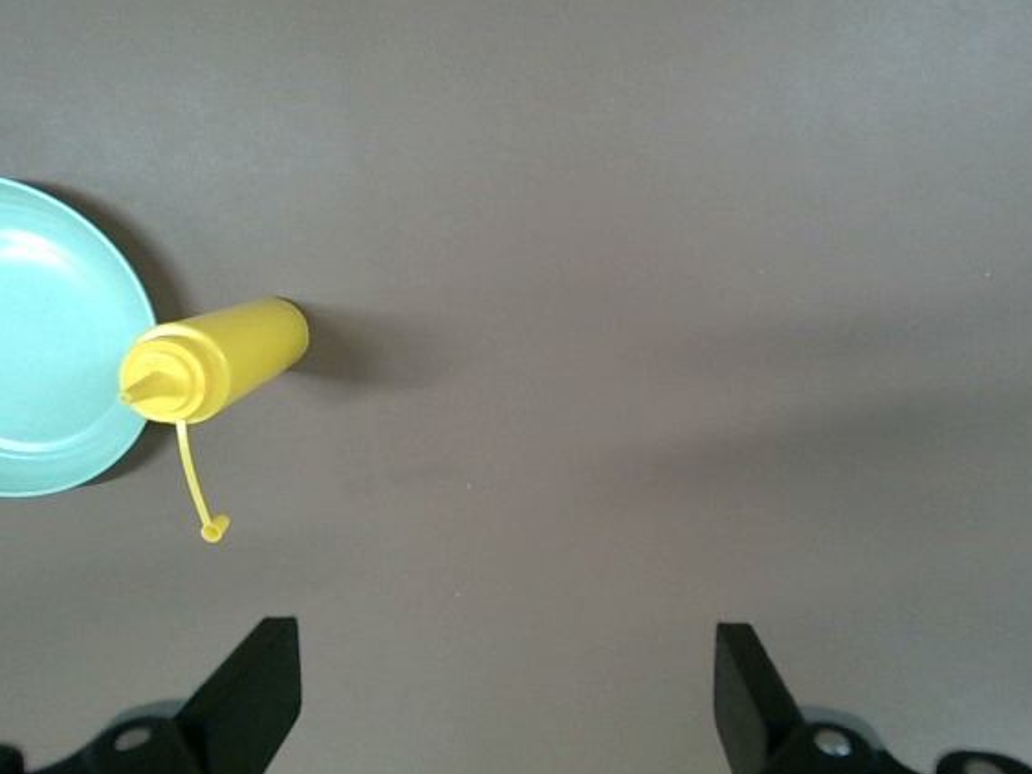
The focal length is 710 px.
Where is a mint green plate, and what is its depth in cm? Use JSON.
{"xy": [61, 307], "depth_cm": 44.3}
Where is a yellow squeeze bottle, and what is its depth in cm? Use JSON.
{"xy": [195, 365], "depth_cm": 31.2}
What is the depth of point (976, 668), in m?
0.55
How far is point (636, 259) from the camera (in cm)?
46.0
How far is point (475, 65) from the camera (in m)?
0.43
